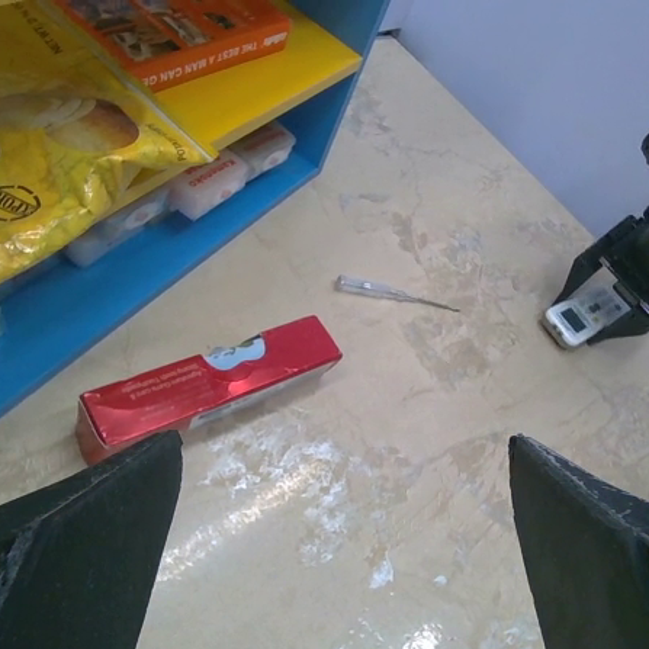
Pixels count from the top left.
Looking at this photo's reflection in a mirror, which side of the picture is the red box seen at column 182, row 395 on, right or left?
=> Right
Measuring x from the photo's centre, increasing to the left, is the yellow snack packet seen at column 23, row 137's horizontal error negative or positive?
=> Positive
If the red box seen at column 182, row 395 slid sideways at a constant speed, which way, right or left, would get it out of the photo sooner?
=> Left
